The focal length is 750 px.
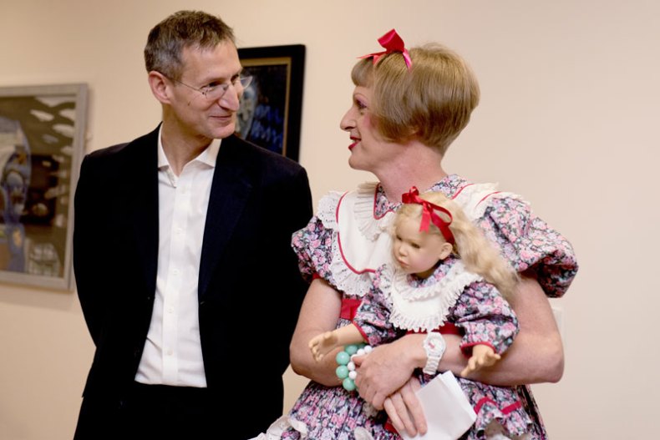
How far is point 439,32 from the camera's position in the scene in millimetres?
2973

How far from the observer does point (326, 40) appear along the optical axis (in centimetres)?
328

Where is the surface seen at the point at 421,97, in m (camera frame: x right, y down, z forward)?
(0.19, -0.26, 1.60)

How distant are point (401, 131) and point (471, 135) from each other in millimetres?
1335

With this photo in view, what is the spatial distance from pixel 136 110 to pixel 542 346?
9.33 feet

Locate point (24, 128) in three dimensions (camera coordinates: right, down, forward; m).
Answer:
(-1.69, -0.50, 4.16)

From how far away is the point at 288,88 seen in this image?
3.35 m

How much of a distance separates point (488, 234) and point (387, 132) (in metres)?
0.31

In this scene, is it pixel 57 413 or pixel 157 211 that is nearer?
pixel 157 211

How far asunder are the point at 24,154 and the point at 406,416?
334cm

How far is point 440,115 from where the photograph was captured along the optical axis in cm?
161

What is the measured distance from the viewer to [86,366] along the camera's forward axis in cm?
399

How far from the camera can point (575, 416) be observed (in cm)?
271

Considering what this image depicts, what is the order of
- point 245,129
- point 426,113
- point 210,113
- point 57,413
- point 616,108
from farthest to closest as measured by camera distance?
point 57,413 > point 245,129 > point 616,108 > point 210,113 > point 426,113

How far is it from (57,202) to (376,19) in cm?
207

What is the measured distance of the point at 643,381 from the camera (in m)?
2.59

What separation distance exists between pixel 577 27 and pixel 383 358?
1724mm

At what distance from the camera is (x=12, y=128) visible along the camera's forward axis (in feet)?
13.8

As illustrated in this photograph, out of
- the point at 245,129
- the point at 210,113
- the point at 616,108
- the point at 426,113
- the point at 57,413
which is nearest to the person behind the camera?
the point at 426,113

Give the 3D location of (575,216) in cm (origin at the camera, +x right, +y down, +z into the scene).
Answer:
(88, -1, 271)

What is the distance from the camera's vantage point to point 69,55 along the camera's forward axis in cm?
407

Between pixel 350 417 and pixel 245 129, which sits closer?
pixel 350 417

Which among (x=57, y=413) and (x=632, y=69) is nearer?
(x=632, y=69)
